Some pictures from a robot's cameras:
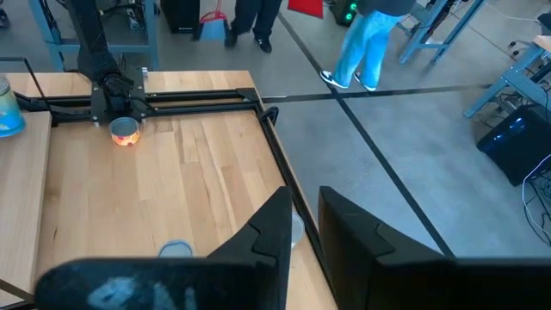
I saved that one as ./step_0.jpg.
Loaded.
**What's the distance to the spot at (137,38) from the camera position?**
The camera sees the spot at (137,38) at a depth of 1.90 m.

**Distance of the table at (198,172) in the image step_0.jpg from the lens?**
In camera coordinates, the table at (198,172) in the image step_0.jpg has a depth of 0.67 m.

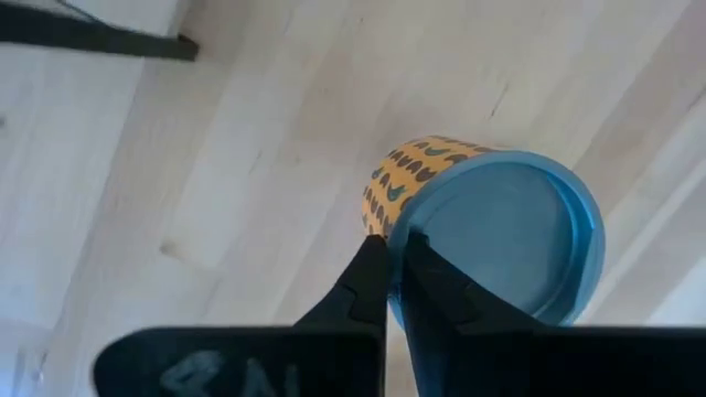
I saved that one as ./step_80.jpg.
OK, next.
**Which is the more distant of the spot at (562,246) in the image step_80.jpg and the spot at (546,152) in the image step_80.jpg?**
In terms of distance to the camera, between the spot at (562,246) in the image step_80.jpg and the spot at (546,152) in the image step_80.jpg the larger belongs to the spot at (546,152) in the image step_80.jpg.

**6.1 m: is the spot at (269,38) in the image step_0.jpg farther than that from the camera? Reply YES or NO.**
NO

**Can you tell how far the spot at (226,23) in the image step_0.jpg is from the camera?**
In camera coordinates, the spot at (226,23) in the image step_0.jpg has a depth of 2.68 m.

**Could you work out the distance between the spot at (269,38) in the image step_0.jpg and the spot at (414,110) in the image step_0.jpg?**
distance from the spot at (269,38) in the image step_0.jpg to the spot at (414,110) in the image step_0.jpg is roughly 1.55 m

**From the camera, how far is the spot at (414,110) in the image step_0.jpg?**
The camera sees the spot at (414,110) in the image step_0.jpg at a depth of 2.65 m.

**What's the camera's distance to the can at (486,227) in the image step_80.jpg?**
Measured from the camera, the can at (486,227) in the image step_80.jpg is 0.11 m away.

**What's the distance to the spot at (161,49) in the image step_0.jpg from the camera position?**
The spot at (161,49) in the image step_0.jpg lies at roughly 2.33 m from the camera.

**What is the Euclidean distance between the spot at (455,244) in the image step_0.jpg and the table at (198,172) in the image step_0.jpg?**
The direct distance between the spot at (455,244) in the image step_0.jpg and the table at (198,172) in the image step_0.jpg works out to 1.84 m.

